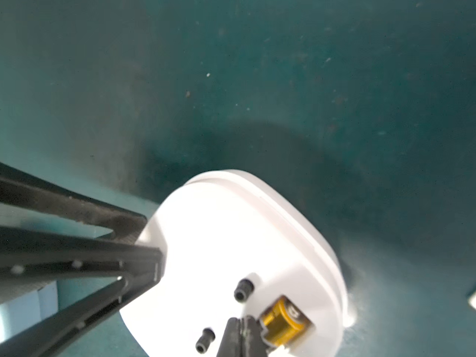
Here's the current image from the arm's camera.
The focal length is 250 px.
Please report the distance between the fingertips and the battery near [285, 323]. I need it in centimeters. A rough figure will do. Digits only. 2
